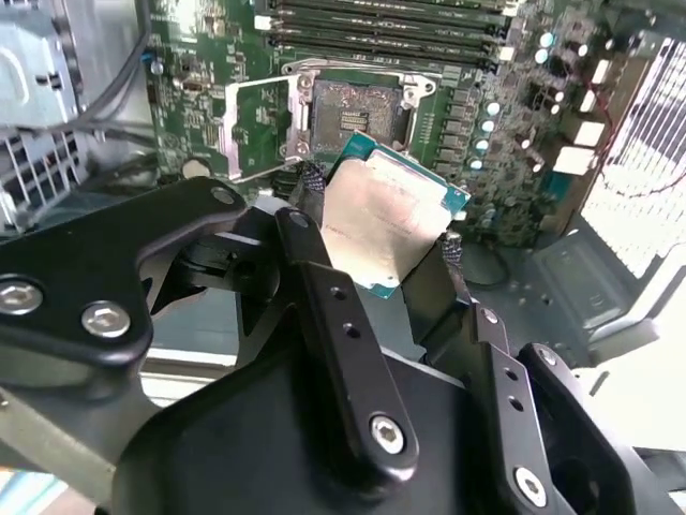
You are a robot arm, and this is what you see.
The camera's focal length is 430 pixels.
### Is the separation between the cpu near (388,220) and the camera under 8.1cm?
No

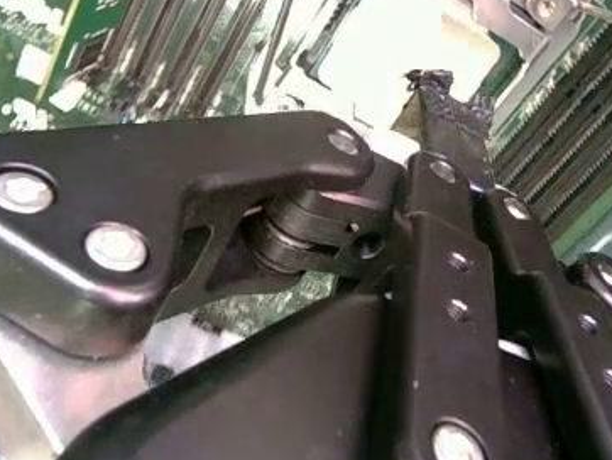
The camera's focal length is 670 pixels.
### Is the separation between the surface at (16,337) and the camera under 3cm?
No

